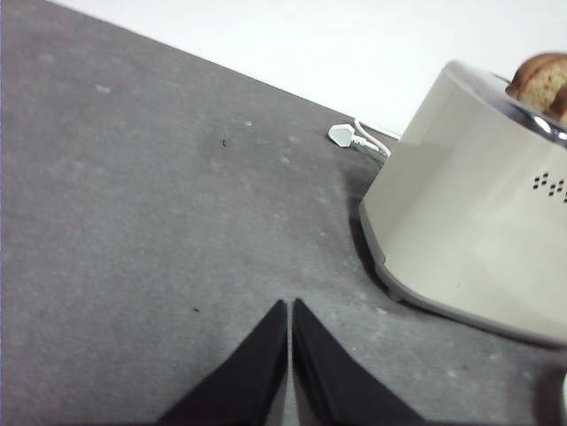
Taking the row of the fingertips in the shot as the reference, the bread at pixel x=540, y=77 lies above it.
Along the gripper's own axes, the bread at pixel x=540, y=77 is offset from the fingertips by 20.8 centimetres to the right, 5.9 centimetres up and 25.0 centimetres forward.
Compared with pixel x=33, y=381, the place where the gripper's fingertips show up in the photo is higher.
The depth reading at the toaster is 29.7 centimetres.
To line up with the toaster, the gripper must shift right.
